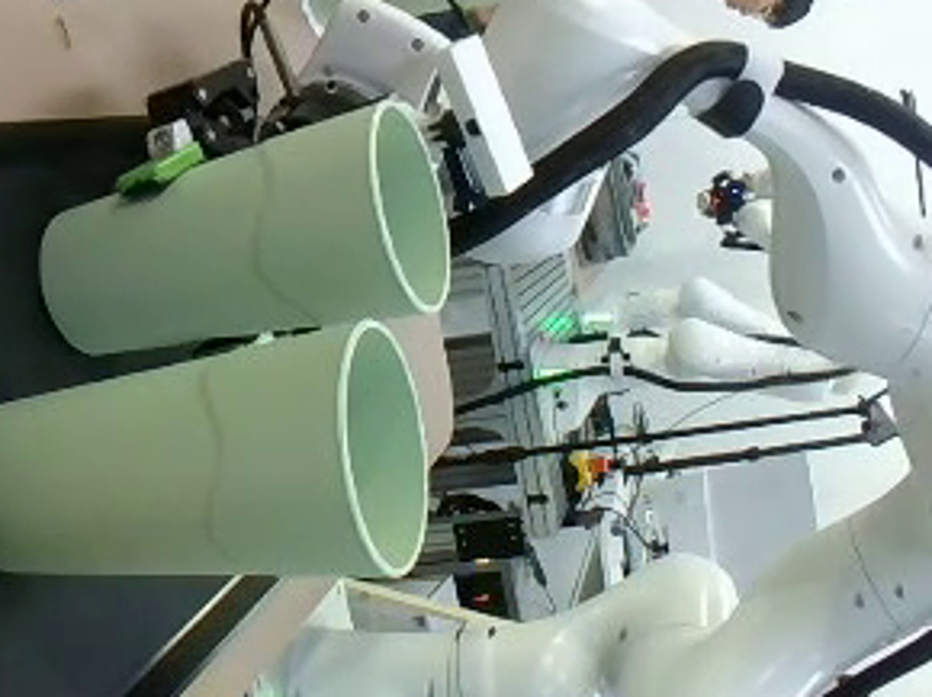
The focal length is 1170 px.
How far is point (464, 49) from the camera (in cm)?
53.4
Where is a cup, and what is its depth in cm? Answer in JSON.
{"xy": [271, 457], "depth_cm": 35.1}
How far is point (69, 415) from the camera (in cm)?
38.9
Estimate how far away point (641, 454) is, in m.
2.576
